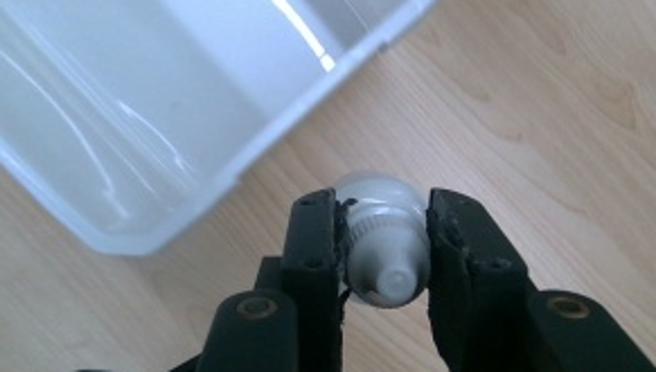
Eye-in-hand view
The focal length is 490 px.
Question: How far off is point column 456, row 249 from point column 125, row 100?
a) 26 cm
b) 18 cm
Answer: a)

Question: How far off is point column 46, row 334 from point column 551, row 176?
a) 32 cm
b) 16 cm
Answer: a)

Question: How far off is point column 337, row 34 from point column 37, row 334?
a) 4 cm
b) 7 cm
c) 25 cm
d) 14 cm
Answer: c)

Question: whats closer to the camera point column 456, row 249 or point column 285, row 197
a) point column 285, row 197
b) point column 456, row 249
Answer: b)

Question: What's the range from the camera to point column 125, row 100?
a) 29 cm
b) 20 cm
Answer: a)

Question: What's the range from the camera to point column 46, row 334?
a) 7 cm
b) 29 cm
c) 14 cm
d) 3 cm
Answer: b)

